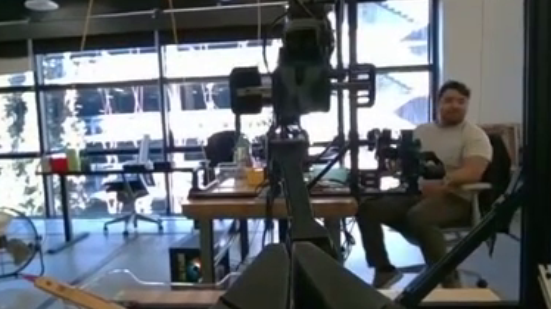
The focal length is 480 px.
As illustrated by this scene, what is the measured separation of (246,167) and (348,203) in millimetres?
1140

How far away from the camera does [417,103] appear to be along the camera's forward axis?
14.881 ft

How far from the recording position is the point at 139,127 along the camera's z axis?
470.0 cm

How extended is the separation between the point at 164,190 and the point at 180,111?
2.624 feet

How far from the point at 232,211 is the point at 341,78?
1561 millimetres

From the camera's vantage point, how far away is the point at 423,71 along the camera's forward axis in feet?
14.89

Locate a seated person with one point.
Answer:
(450, 161)

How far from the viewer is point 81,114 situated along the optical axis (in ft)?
15.47

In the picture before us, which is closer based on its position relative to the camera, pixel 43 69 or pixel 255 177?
pixel 255 177

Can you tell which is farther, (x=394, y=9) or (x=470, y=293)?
(x=394, y=9)

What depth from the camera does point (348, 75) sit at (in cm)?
64.3

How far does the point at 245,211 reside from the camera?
6.911 feet

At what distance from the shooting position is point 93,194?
15.303ft

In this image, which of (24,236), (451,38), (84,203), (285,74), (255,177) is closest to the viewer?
(285,74)

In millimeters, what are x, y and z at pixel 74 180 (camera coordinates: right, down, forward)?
(-2021, 261, 4672)

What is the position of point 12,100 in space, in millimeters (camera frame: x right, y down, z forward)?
(-2664, -543, 4703)

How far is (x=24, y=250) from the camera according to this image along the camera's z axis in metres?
3.76

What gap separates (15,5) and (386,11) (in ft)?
12.00
